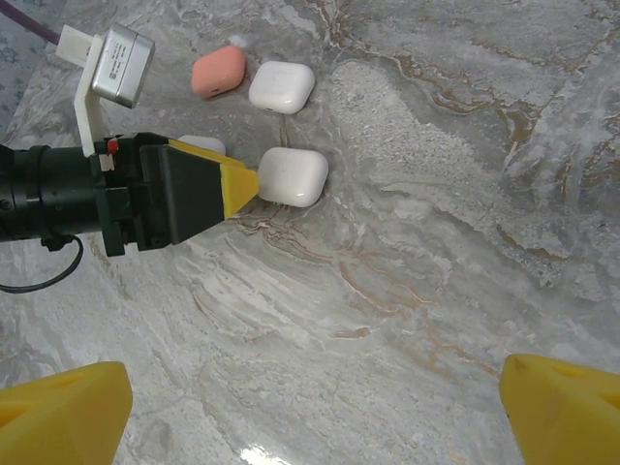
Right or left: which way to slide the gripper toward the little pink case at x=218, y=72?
left
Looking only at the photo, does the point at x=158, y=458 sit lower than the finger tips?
yes
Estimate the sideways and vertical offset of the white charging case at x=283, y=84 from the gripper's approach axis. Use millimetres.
24 millimetres left, 49 millimetres up
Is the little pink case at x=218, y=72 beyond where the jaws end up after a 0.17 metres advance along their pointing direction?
yes
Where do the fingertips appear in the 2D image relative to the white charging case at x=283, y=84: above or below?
below
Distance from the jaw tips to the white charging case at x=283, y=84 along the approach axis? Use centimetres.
27 centimetres
